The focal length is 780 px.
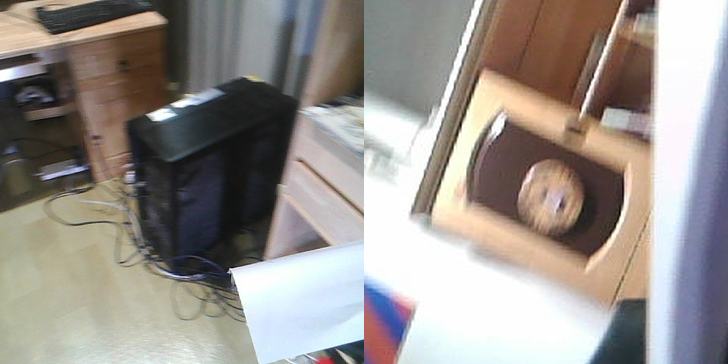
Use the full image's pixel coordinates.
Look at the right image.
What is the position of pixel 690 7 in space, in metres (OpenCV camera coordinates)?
(0.020, -0.025, 0.109)

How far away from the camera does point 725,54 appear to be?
0.084 meters

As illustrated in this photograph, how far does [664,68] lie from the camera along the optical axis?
3.92 inches

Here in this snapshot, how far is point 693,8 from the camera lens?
10.9 cm

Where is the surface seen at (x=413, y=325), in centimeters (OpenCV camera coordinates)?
(-33.7, 37.2, 211.7)

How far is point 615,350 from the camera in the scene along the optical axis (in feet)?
0.260

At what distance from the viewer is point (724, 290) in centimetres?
7.1

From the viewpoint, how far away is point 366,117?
237.5 cm

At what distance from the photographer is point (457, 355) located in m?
2.162

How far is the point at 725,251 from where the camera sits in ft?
0.237

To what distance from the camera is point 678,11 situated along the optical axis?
11.2cm
